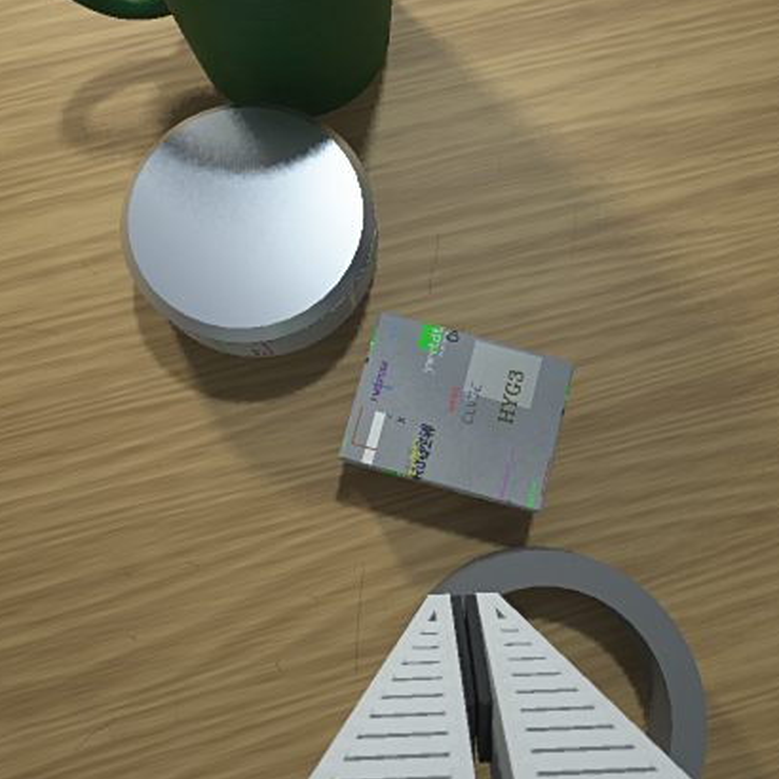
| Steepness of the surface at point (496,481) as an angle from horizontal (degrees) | 0° |
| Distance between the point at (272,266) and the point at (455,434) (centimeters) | 8.0cm |
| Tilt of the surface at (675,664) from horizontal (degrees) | 0° |
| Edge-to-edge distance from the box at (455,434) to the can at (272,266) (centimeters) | 1.1cm |
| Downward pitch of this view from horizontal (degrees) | 82° |
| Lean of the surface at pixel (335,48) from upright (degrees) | 2° |
